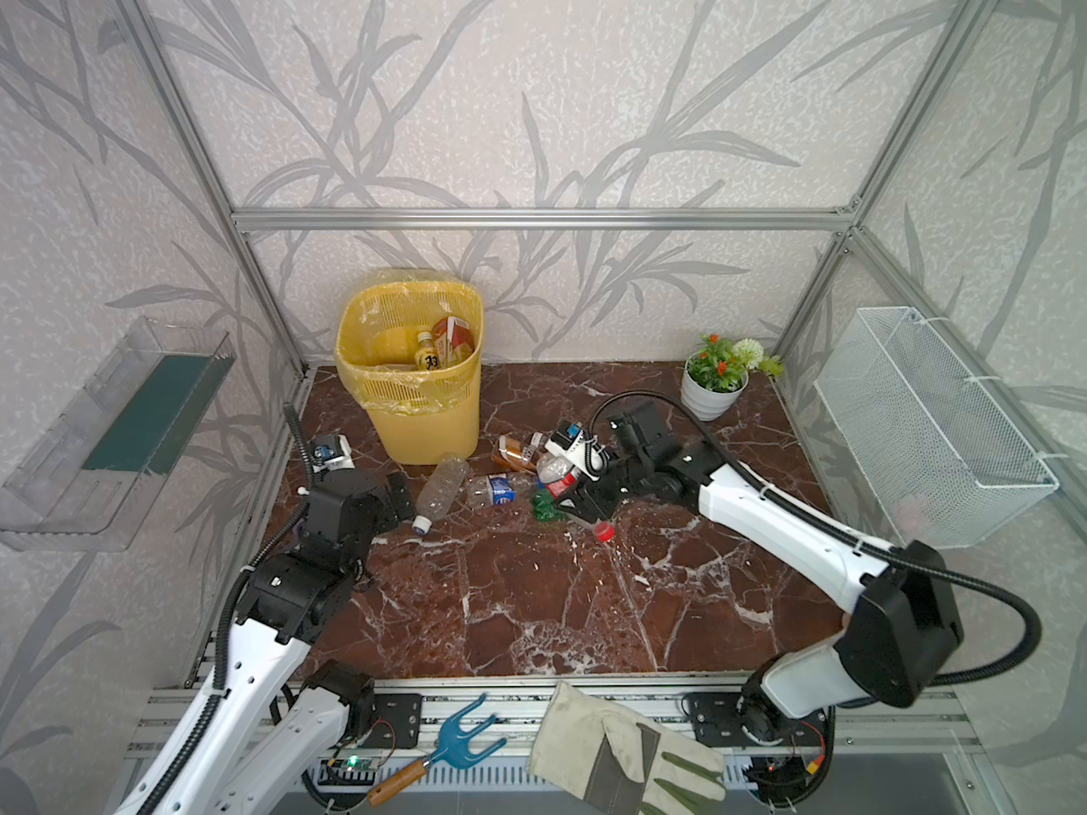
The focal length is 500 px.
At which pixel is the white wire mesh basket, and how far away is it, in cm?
(952, 466), 63.2 cm
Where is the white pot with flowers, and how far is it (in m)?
(714, 377), 1.052 m
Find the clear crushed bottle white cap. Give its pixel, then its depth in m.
(442, 490), 0.951 m
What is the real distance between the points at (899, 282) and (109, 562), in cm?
130.4
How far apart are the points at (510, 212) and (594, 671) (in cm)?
82.4
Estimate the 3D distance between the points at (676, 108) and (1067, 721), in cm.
101.0
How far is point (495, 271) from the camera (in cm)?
107.5
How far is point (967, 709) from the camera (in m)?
0.759
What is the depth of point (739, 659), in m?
0.814
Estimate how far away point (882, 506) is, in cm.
76.6
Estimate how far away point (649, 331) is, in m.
1.209
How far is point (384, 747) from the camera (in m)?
0.724
